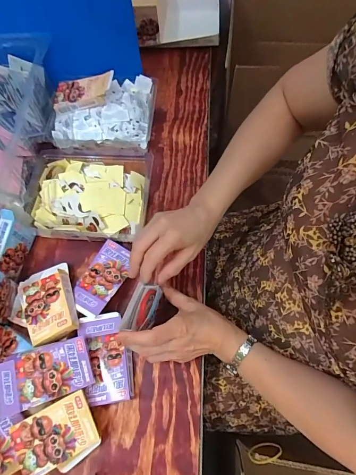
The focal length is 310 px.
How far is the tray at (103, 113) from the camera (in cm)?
60.9
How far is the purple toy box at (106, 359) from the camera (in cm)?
45.6
